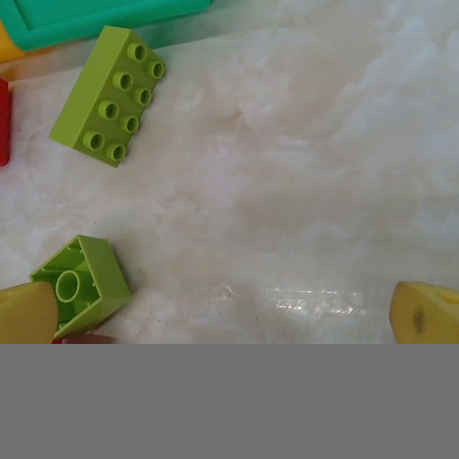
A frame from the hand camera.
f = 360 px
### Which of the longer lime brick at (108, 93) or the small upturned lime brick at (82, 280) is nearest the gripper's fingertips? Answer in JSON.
{"answer": "small upturned lime brick"}

